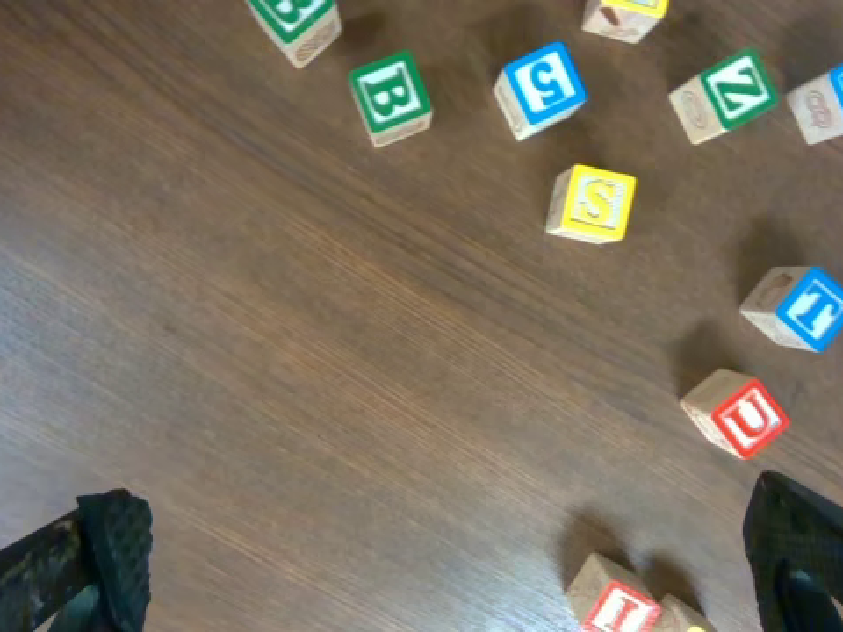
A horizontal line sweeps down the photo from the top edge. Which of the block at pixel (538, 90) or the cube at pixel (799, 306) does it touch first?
the block
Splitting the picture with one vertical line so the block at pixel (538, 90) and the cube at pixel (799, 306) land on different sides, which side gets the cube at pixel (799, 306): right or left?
right
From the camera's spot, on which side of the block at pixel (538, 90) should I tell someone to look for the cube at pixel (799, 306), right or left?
right
